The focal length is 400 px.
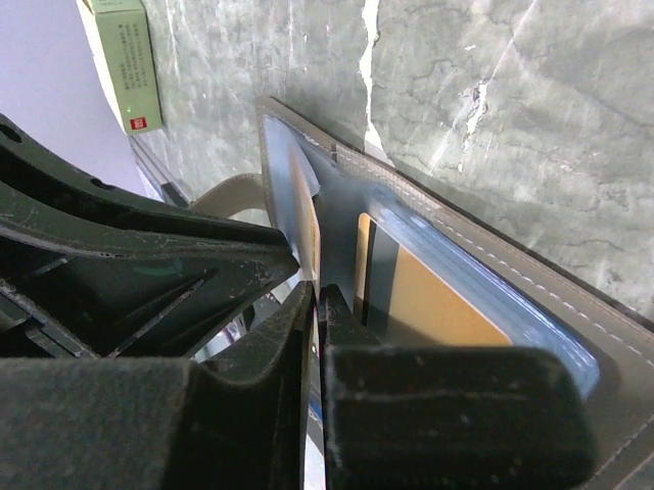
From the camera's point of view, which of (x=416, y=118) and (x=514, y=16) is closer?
(x=514, y=16)

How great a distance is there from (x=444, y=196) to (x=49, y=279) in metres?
0.127

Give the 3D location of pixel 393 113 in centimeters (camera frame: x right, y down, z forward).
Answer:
(1.6, -3.4, 10.5)

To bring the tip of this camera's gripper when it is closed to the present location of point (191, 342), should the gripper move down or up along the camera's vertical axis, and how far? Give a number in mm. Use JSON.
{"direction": "down", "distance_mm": 26}

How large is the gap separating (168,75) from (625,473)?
0.314 m

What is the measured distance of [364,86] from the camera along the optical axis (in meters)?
0.111

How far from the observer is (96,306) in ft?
0.474

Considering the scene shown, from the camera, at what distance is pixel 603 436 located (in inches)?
3.43

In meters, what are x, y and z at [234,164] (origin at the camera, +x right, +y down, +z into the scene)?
(-0.058, -0.045, 0.232)

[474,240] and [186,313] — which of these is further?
[186,313]

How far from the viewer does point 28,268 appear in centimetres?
12.5

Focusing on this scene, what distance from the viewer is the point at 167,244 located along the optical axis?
0.480 feet

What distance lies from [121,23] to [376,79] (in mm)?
243

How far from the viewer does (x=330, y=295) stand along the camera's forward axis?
0.418ft

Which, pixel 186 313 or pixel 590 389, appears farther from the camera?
pixel 186 313

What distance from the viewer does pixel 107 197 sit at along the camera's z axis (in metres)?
0.154

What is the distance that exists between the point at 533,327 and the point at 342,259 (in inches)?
2.82

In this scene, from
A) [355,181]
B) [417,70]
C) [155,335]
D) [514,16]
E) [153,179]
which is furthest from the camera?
[153,179]

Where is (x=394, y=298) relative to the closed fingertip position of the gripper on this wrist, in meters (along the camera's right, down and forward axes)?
(0.023, 0.002, -0.018)

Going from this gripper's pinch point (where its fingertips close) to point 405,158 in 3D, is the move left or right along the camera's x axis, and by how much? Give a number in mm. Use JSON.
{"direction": "right", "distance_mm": 22}

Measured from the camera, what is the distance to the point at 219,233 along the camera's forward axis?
0.544ft

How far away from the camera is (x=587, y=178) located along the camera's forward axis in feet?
0.231

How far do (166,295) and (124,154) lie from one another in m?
0.510

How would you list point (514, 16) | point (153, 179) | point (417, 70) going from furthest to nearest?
point (153, 179), point (417, 70), point (514, 16)

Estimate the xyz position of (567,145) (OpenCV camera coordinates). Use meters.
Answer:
(0.042, -0.017, 0.071)

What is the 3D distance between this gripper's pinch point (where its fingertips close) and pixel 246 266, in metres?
0.042

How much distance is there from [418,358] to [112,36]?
1.045 feet
